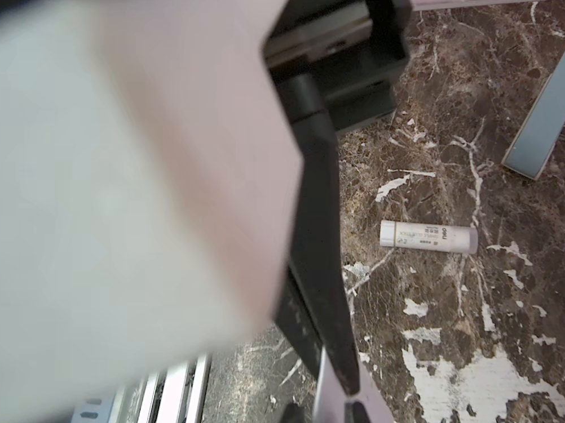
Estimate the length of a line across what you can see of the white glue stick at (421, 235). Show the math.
Real span ≈ 9.8 cm
Opposite edges: (379, 232), (477, 241)
Apparent span = sqrt((477 - 379)^2 + (241 - 232)^2) = 98 px
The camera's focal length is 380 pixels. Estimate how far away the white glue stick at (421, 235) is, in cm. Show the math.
Distance = focal length * real span / apparent span = 380 * 9.8 / 98 = 38.0 cm
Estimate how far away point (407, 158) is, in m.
0.459
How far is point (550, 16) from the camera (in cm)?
53.4
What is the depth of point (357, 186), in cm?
45.1
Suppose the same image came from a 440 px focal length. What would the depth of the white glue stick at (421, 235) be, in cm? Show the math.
Distance = focal length * real span / apparent span = 440 * 9.8 / 98 = 44.0 cm
